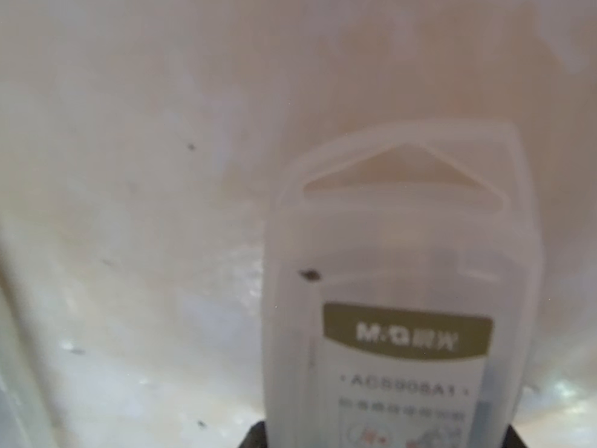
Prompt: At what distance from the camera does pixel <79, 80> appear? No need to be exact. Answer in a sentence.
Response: From where the picture was taken, pixel <79, 80> is about 76 mm away.

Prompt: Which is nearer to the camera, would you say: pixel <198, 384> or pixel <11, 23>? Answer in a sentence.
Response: In the depth comparison of pixel <198, 384> and pixel <11, 23>, the closer one is pixel <11, 23>.

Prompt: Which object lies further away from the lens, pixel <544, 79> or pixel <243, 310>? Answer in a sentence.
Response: Comparing pixel <243, 310> and pixel <544, 79>, the more distant object is pixel <243, 310>.

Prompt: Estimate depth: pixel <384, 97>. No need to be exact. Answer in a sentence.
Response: The camera sees pixel <384, 97> at a depth of 63 mm.

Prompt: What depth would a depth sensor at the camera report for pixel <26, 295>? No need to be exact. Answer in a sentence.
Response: Looking through the camera, pixel <26, 295> is about 106 mm away.

